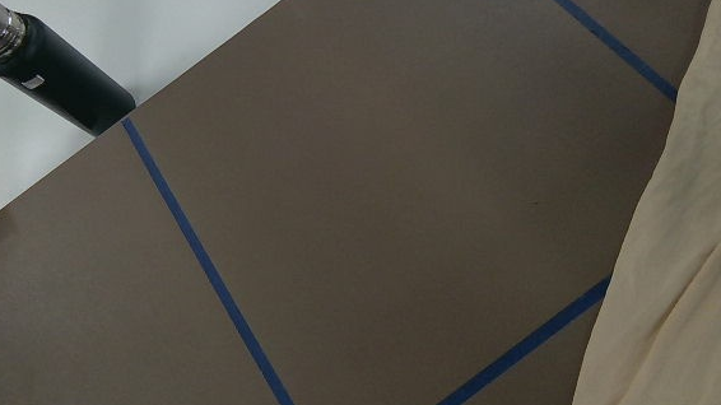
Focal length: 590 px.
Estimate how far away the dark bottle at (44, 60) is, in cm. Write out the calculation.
Physical span: about 6.6 cm
Edges: (24, 92), (60, 38)
Span in the image = sqrt((60 - 24)^2 + (92 - 38)^2) = 65 px
Depth = focal length * physical span / span in the image = 590 * 6.6 / 65 = 59.9 cm
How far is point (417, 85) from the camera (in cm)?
54.8
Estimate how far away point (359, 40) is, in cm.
58.1
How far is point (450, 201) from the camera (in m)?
0.502
